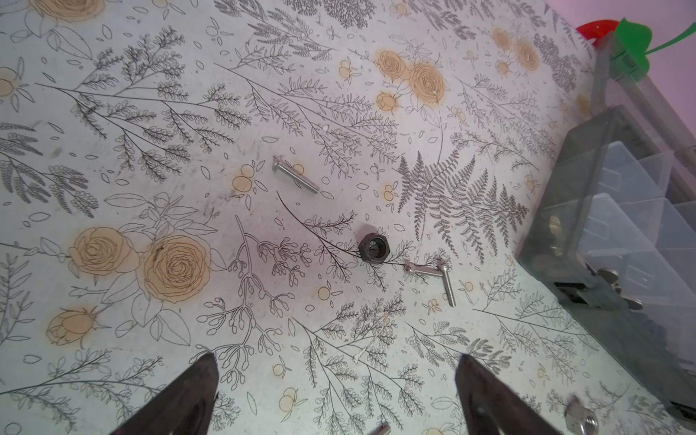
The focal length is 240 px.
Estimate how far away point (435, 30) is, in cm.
26.1
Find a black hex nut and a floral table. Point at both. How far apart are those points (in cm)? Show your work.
Black hex nut: at (373, 247), depth ≈ 19.6 cm
Floral table: at (112, 112), depth ≈ 15.7 cm
Gap across the image ≈ 19.3 cm
Depth gap = 19.6 - 15.7 = 3.9 cm
Distance = √(gap across the image² + depth gap²) = √(19.3² + 3.9²) = 19.7 cm
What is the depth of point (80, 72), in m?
0.155
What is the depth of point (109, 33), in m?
0.164
